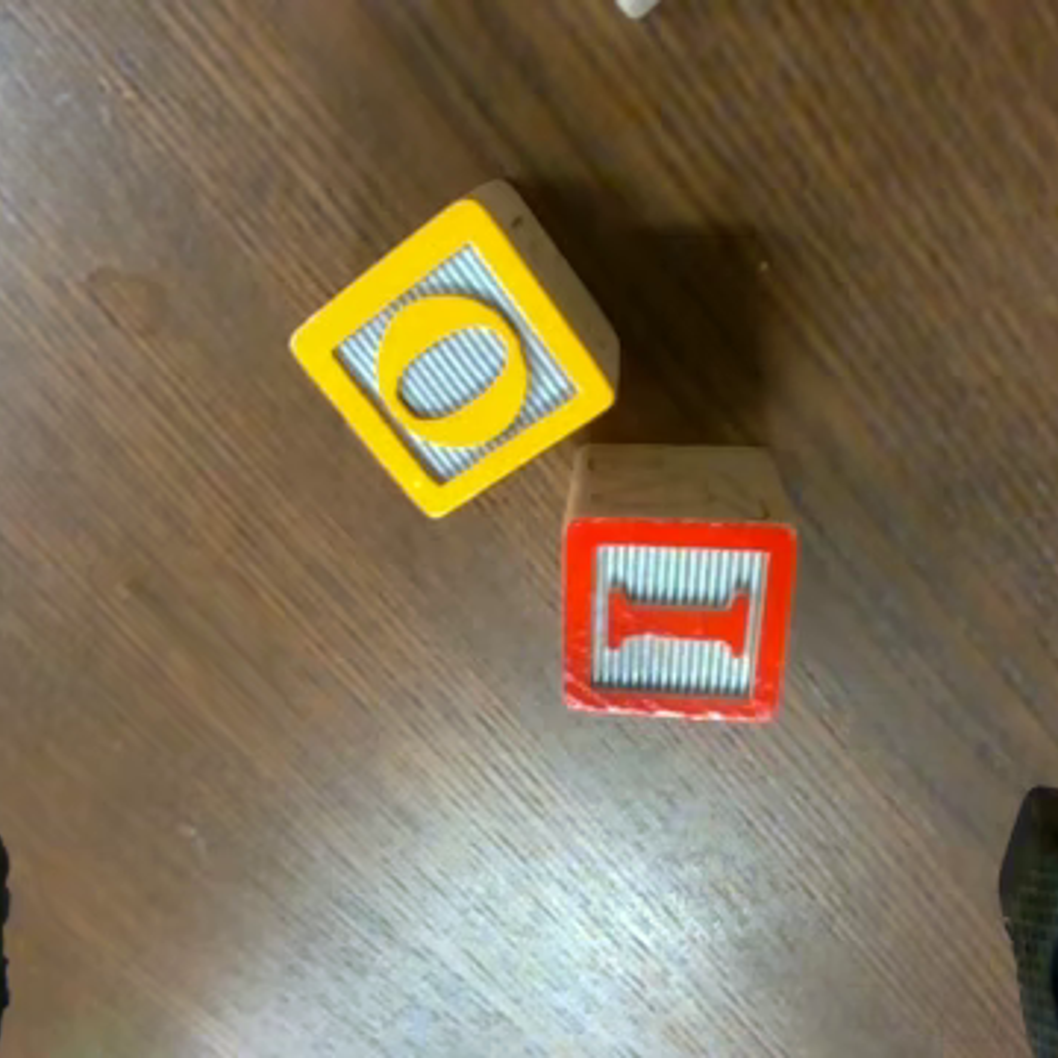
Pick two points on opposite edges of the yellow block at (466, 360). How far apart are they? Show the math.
Real size ≈ 3.0 cm
Edge pixels: (389, 253), (534, 453)
Size in the image = √((534 - 389)² + (453 - 253)²) = 247 px
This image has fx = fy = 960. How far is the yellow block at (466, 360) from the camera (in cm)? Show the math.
Depth = focal length × real size / size in the image = 960 × 3.0 / 247 = 11.7 cm
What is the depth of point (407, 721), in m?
0.178
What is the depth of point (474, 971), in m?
0.202
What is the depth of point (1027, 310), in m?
0.133
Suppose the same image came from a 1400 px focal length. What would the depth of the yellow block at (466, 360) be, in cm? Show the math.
Depth = focal length × real size / size in the image = 1400 × 3.0 / 247 = 17.0 cm
